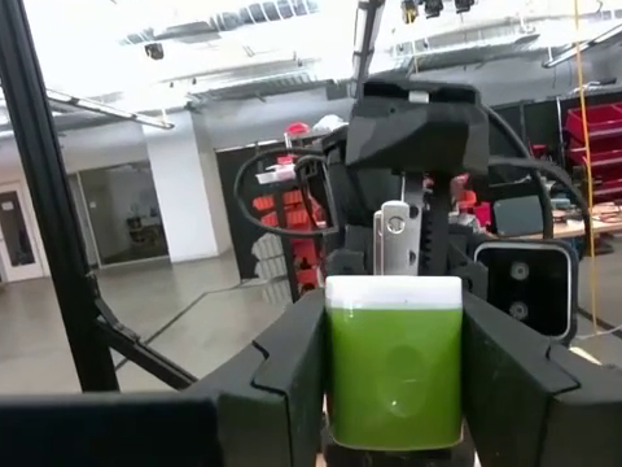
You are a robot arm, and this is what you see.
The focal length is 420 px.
1. Which one is closer to the lens, the point at (143,74) or the point at (40,175), in this image? Reply in plain English.
Should be the point at (40,175).
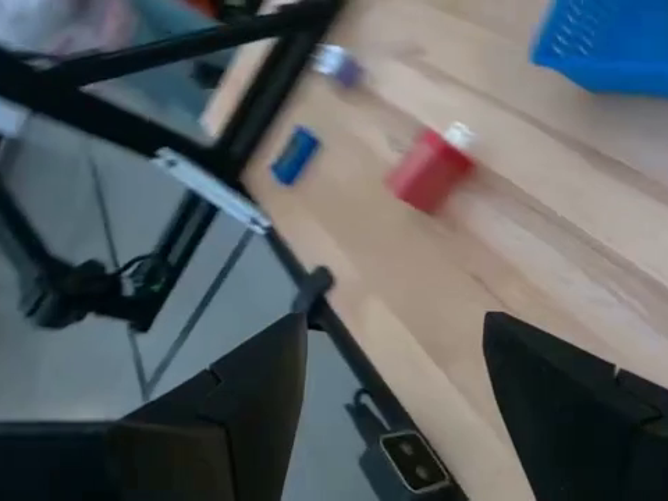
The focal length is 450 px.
2. Which one is closer to the lens, the point at (635,270) or the point at (512,412), in this image? Reply in plain English.
Should be the point at (512,412).
